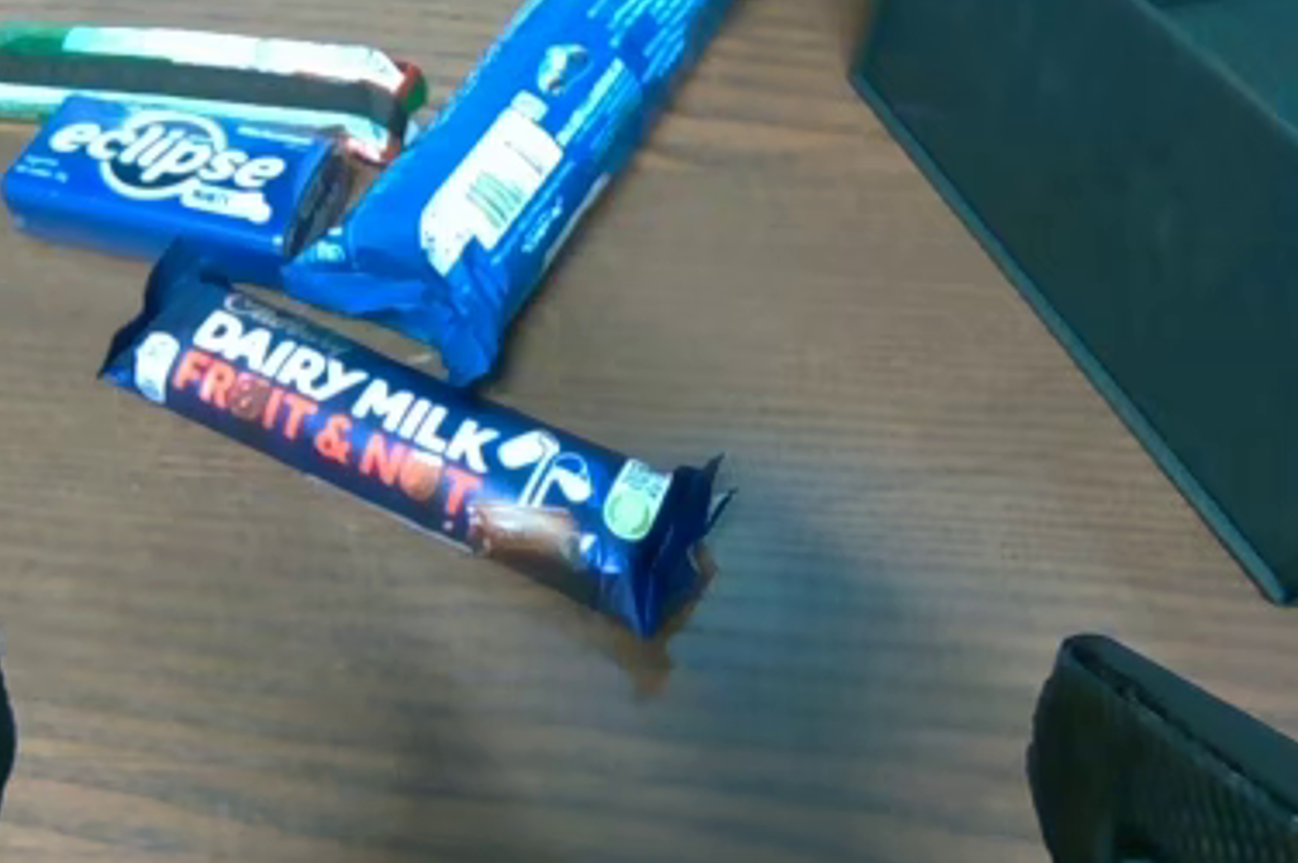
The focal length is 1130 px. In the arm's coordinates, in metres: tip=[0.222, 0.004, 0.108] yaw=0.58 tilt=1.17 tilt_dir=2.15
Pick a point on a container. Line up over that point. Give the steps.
Container: at (1282, 129)
Going straight down, the gripper lands: below the picture
Gap right in the picture: about 0.141 m
Gap up in the picture: about 0.120 m
Picture right, in the arm's axes = (cos(yaw), sin(yaw)) = (cos(0.58), sin(0.58)) = (0.836, 0.548)
Picture up, in the arm's axes = (-sin(yaw), cos(yaw)) = (-0.548, 0.836)
Move = gap right * picture right + gap up * picture up = 0.141 * (0.836, 0.548) + 0.120 * (-0.548, 0.836) = (0.052, 0.178) m
Goal = tip + move = (0.222, 0.004) + (0.052, 0.178) = (0.274, 0.182) m
Length of the move = sqrt(0.052^2 + 0.178^2) = 0.185 m
Lined up already (within 0.02 m)? 0.185 >= 0.02, so no
